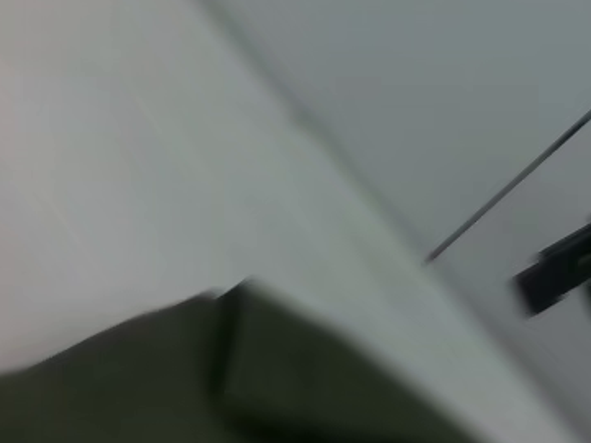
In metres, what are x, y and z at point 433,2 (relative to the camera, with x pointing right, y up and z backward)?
(0.124, 0.199, -0.889)

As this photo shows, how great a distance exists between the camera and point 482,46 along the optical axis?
0.871 meters

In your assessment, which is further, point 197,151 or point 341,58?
point 341,58

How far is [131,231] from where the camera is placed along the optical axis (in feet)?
1.702

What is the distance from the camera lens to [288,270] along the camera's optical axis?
639mm

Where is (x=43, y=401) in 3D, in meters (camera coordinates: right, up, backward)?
(-0.076, -0.054, -0.308)

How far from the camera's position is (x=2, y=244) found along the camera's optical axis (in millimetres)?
425

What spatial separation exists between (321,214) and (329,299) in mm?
130

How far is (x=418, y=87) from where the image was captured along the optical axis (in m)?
0.898

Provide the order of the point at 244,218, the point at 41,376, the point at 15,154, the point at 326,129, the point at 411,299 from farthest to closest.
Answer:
the point at 326,129
the point at 411,299
the point at 244,218
the point at 15,154
the point at 41,376

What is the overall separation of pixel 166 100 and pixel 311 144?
23.0 centimetres

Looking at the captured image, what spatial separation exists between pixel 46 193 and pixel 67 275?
58 mm

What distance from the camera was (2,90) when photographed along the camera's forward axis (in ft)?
1.730

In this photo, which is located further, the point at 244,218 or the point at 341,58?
the point at 341,58

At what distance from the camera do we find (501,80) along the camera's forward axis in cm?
86.4

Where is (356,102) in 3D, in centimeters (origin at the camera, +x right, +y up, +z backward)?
(5.7, 11.2, -92.5)

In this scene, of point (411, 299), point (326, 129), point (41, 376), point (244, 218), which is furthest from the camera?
point (326, 129)

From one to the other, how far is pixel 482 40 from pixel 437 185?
13.6cm

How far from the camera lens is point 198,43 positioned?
874mm

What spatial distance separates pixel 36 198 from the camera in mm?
473

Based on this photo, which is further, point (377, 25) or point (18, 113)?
point (377, 25)

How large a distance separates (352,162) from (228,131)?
20.0cm

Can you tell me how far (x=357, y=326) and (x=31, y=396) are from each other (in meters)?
0.371
